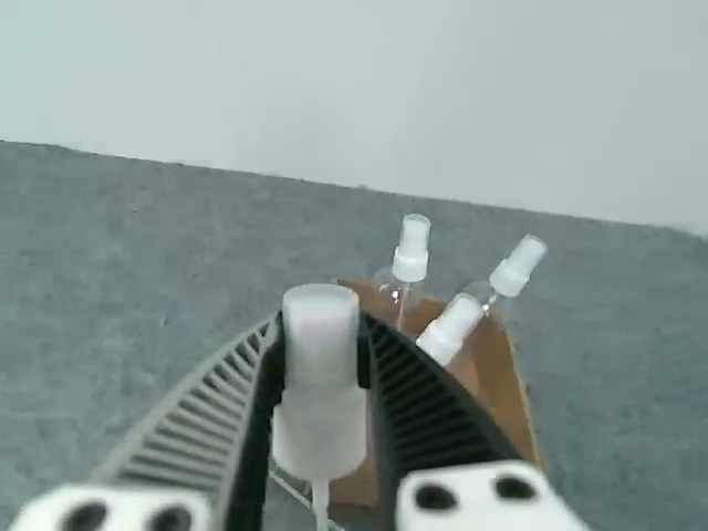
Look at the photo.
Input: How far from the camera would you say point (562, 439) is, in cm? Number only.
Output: 43.7
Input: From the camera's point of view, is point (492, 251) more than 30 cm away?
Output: yes
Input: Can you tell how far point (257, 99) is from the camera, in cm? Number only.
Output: 56.1
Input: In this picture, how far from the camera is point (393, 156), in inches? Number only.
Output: 24.9
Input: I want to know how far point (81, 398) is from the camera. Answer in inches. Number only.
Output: 14.4
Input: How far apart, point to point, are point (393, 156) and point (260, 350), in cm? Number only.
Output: 54.7
